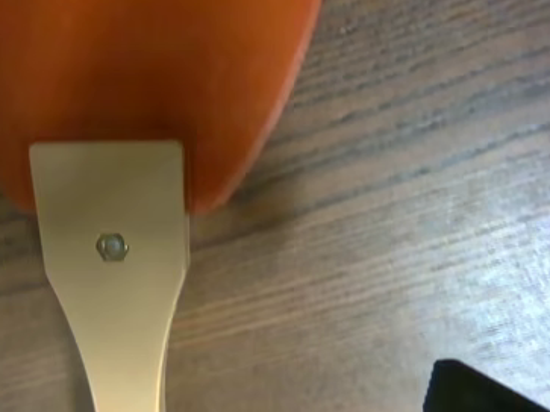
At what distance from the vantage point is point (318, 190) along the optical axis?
0.128 m

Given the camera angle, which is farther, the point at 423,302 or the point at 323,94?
the point at 423,302

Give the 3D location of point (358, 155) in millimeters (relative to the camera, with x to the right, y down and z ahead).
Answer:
(20, -13, 126)

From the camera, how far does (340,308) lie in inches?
5.49

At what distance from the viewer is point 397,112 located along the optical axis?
0.406 ft

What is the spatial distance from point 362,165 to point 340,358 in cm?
5.6

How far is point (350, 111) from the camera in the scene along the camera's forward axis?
123mm

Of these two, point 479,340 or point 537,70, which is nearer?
point 537,70

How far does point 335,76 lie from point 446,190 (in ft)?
0.133

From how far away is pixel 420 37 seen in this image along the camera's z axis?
11.9 cm

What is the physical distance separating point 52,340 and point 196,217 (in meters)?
0.058

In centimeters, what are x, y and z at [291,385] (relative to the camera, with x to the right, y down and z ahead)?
(0.4, 5.2, 14.6)

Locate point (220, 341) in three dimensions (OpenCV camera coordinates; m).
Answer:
(-0.016, 0.039, 0.140)

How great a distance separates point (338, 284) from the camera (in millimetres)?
137

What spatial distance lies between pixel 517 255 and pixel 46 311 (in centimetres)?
12.8

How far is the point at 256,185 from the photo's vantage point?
0.126 metres

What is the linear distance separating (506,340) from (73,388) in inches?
4.91

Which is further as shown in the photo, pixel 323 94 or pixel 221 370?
pixel 221 370

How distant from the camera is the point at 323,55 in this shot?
0.118m

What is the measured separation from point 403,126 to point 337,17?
31 millimetres

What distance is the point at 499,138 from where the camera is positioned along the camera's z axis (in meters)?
0.128
